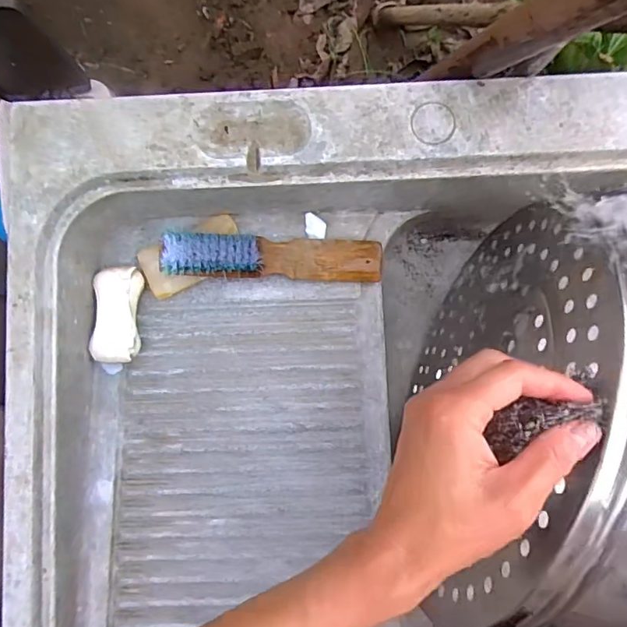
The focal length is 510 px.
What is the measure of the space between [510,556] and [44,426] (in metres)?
0.358

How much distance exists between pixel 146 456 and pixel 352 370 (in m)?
0.208

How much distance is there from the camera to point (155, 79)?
1.331 m

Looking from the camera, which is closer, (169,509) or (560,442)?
(560,442)

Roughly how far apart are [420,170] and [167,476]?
353 mm

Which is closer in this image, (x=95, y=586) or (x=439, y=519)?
(x=439, y=519)

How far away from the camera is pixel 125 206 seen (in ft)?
1.501

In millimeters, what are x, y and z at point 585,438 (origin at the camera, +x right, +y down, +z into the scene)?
(131, 60, 254)

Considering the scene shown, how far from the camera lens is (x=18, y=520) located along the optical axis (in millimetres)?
410

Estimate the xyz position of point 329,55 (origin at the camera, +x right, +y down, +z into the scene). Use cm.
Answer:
(4.0, -67.3, 132.0)

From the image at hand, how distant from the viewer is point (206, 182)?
0.431 m

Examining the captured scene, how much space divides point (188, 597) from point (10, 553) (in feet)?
0.495

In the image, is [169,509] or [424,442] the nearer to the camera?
[424,442]

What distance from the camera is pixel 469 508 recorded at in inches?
9.60

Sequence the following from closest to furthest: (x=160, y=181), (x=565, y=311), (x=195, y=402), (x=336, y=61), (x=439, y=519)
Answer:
(x=439, y=519)
(x=565, y=311)
(x=160, y=181)
(x=195, y=402)
(x=336, y=61)

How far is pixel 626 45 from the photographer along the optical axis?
81.7 centimetres

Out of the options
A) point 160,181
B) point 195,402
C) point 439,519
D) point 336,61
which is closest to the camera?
point 439,519

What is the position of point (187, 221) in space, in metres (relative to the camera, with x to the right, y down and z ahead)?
(-0.128, -0.093, 0.514)

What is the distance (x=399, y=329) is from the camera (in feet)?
1.953

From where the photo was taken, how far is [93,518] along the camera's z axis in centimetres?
47.2

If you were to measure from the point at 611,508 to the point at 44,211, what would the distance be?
1.473 feet

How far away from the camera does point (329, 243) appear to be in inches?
19.63

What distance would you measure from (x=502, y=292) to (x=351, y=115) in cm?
19.4
